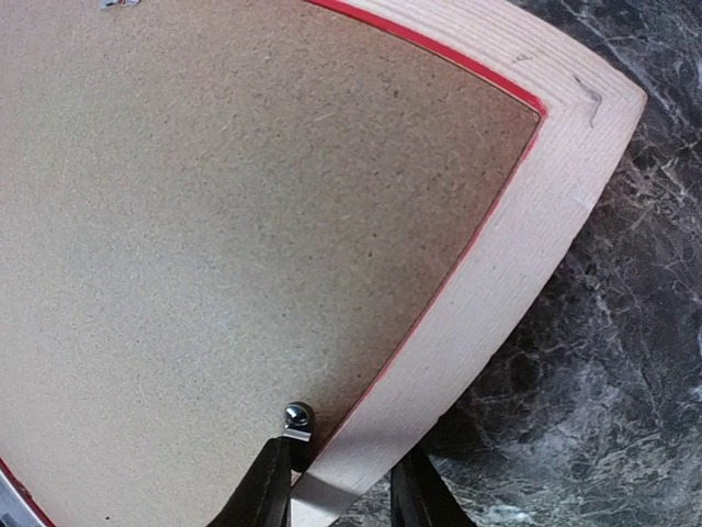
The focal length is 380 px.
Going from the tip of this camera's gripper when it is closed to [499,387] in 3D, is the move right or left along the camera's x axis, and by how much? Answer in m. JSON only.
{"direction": "right", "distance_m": 0.040}

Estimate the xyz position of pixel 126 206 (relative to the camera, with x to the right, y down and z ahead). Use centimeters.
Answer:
(-6.3, -1.7, 9.8)

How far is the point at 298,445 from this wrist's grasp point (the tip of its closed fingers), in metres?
0.012

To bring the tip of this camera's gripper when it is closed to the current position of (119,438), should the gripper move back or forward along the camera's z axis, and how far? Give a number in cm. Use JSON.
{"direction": "forward", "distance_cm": 2.9}

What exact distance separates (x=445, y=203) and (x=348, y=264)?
26mm

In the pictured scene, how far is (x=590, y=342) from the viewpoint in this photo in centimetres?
7.8

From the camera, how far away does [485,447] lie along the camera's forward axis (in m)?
0.092

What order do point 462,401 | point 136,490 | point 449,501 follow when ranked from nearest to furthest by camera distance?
point 449,501 → point 462,401 → point 136,490

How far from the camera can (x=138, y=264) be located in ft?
0.329

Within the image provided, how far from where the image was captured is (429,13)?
6.4 cm

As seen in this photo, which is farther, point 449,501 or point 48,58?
point 48,58

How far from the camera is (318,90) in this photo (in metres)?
0.079

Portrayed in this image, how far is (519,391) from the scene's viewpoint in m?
0.086

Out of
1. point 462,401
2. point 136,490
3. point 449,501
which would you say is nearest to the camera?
point 449,501

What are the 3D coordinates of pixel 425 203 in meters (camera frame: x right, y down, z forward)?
(0.018, -0.013, 0.079)

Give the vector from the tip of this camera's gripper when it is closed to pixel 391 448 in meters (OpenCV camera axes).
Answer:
(0.012, -0.007, -0.010)

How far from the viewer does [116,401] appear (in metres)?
0.116

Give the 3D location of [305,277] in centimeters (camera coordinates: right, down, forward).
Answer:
(-0.8, 0.3, 8.8)

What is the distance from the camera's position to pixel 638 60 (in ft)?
0.200

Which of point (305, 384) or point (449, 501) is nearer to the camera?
point (449, 501)

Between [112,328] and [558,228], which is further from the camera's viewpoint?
[112,328]

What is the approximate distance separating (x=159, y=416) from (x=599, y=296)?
0.448ft

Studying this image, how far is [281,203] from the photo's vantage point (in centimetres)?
8.6

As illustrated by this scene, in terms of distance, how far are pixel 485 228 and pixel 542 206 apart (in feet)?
0.041

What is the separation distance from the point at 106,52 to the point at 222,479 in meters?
0.147

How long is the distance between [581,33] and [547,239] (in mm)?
52

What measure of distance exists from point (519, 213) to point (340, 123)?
1.68 inches
